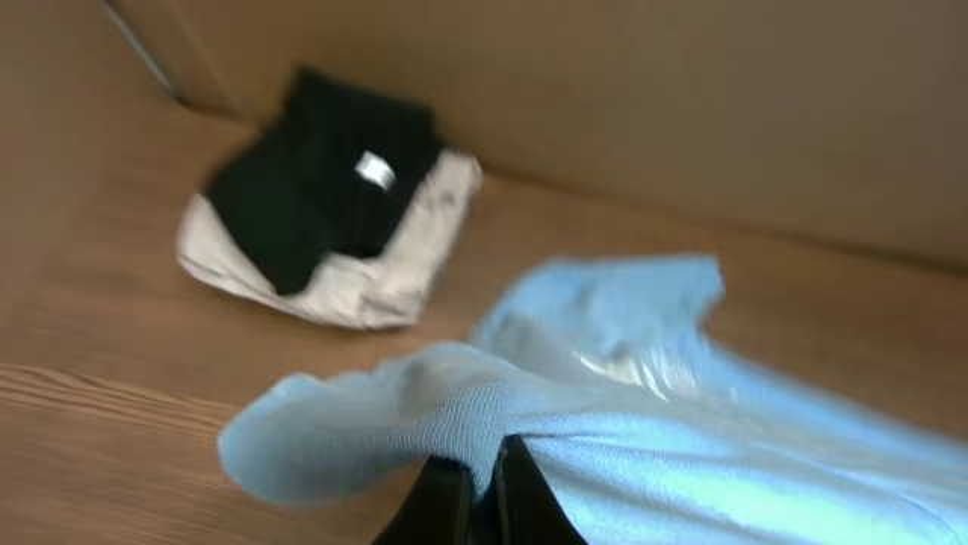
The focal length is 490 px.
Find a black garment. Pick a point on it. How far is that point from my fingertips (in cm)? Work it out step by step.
Where the fingertips would meet: at (480, 447), depth ≈ 9.5 cm
Black garment: at (300, 209), depth ≈ 48.1 cm
Ahead = object depth - fingertip depth = 48.1 - 9.5 = 38.6 cm
Right of the fingertips ≈ -18.1 cm
Down from the fingertips ≈ -9.7 cm
Distance = sqrt(ahead^2 + right^2 + down^2) = sqrt(38.6^2 + (-18.1)^2 + (-9.7)^2) = 43.7 cm
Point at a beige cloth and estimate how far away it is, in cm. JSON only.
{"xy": [365, 294], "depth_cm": 49.2}
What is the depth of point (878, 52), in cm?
39.6
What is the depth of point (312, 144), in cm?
51.3
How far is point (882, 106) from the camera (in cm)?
44.6
